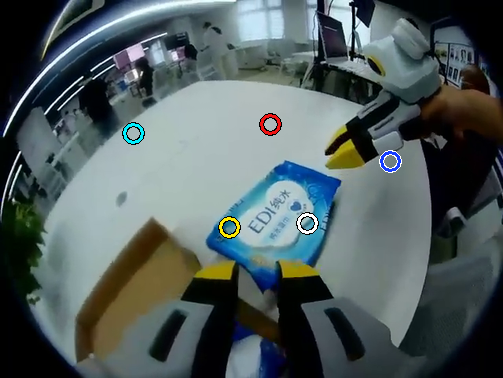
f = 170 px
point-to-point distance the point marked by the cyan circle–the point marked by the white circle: 705 mm
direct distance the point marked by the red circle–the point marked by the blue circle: 307 mm
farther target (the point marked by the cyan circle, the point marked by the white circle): the point marked by the cyan circle
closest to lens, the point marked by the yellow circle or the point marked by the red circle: the point marked by the yellow circle
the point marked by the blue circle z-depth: 281 mm
